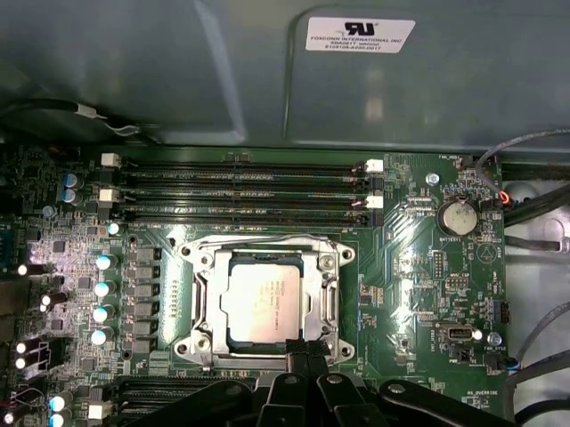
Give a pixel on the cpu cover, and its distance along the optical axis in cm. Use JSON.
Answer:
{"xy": [324, 300], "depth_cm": 19.9}

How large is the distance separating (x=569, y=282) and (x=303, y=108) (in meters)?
0.207

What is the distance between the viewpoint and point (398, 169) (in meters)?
0.214

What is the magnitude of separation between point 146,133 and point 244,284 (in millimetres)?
104

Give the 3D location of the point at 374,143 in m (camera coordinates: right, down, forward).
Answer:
(0.053, -0.044, 0.207)

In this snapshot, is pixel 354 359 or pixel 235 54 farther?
pixel 354 359

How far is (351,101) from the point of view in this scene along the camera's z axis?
5.94 inches

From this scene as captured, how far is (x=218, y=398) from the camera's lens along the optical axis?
101mm

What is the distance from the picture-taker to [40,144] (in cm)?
19.1

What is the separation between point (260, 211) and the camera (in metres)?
0.208

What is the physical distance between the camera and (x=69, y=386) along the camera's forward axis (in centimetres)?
19.8

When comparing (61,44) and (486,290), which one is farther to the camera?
(486,290)

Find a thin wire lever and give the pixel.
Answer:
(266, 239)

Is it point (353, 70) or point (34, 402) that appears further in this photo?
point (34, 402)

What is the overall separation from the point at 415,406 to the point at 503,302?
13.7 centimetres

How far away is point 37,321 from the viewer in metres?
0.201

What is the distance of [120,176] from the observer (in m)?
0.198

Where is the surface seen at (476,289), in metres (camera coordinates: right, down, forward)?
(0.114, 0.043, 0.208)

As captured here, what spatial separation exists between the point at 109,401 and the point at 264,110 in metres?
0.170
